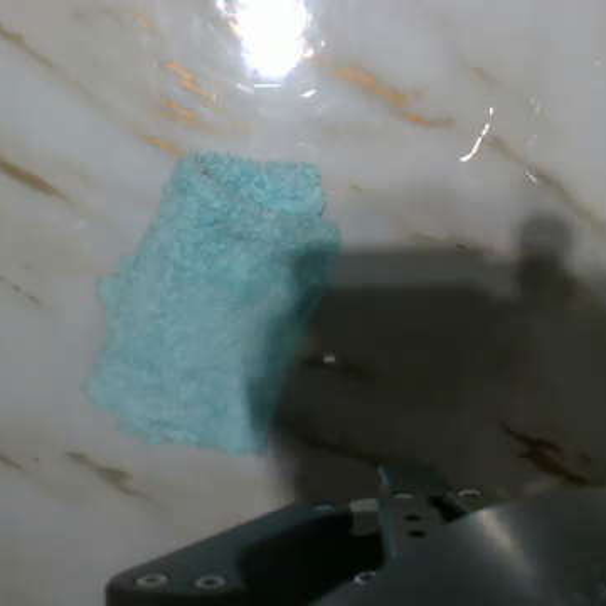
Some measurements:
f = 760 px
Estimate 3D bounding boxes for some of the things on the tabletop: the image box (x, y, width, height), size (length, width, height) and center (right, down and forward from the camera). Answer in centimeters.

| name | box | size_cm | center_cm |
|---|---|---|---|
| teal cloth | [84, 153, 256, 300] | [16.3, 11.0, 6.0] | [-5.1, 0.1, 39.7] |

